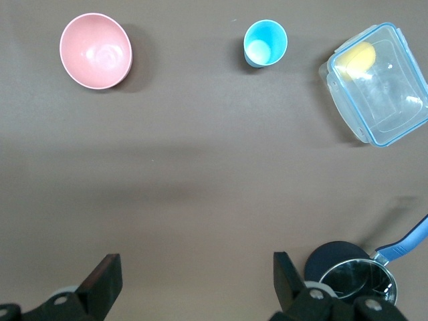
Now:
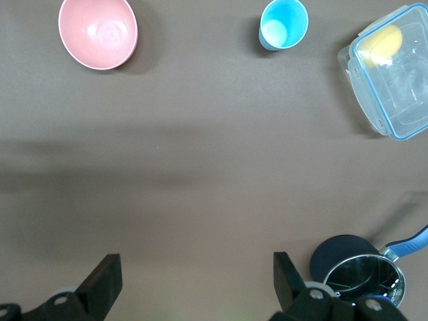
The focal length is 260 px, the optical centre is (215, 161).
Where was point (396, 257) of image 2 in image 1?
[387, 261]
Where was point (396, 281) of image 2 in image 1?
[389, 285]
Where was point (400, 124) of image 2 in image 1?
[379, 132]
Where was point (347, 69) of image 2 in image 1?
[327, 83]
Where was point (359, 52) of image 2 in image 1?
[336, 67]
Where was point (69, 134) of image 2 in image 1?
[68, 150]
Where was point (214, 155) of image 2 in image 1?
[206, 166]
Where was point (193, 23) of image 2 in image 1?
[183, 45]
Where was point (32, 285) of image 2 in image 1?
[30, 301]
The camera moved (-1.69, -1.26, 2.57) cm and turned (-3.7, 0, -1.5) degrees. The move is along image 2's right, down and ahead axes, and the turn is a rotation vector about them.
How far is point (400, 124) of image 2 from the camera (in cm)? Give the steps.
In image 1: (379, 132)
Lens distortion: small
Without the rotation = (379, 132) rotated by (3.7, 0, 1.5) degrees = (381, 119)
Parallax in x = 381 - 400 = -19 px
Pixels from centre = 381 - 215 = 166 px
Depth = (focal length · move right - pixels from centre · move ahead) / parallax = (260 · (-1.69) - 166 · 2.57) / (-19) = (-439.4 - 426.62) / (-19) = -866.02 / (-19) = 45.6 cm
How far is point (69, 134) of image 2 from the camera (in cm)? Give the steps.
In image 1: (68, 150)
Lens distortion: small
Without the rotation = (68, 150) rotated by (3.7, 0, 1.5) degrees = (68, 129)
Parallax in y = 129 - 134 = -5 px, too small to triangulate
Depth ≈ 53.5 cm
